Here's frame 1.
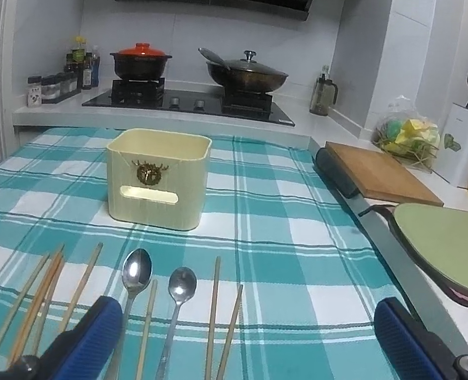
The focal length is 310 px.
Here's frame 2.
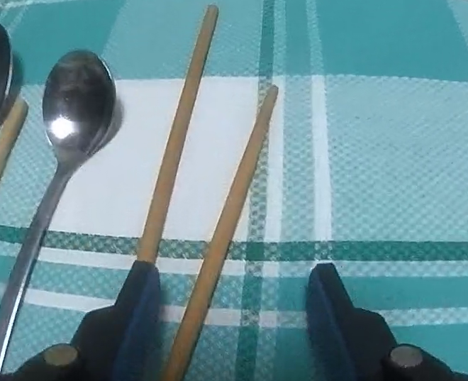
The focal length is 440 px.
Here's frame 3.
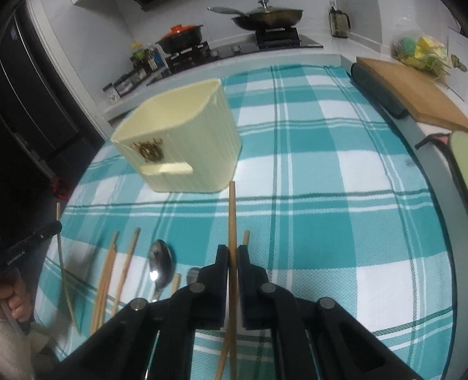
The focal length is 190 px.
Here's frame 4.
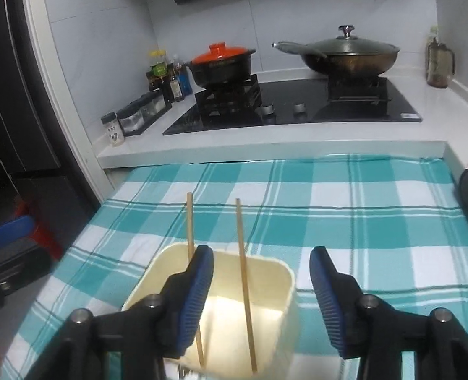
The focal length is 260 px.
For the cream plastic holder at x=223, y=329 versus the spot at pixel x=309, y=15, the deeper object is the spot at pixel x=309, y=15.
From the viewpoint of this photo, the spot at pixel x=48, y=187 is 962 mm away.
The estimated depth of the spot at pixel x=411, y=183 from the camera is 430 mm.
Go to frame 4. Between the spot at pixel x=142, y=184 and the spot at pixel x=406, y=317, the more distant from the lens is the spot at pixel x=142, y=184.
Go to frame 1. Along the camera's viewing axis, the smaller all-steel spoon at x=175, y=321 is 323 mm out.
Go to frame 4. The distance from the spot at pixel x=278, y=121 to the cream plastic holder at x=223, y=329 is 514 mm.
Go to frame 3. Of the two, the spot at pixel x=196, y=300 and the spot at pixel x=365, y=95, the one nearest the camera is the spot at pixel x=196, y=300.
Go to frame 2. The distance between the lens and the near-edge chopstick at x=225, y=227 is 144 mm.
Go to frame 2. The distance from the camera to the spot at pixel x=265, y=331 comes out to 126 mm.
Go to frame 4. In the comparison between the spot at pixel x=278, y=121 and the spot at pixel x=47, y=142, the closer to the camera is the spot at pixel x=278, y=121.
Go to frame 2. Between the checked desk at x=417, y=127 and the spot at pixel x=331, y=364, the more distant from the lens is the checked desk at x=417, y=127.
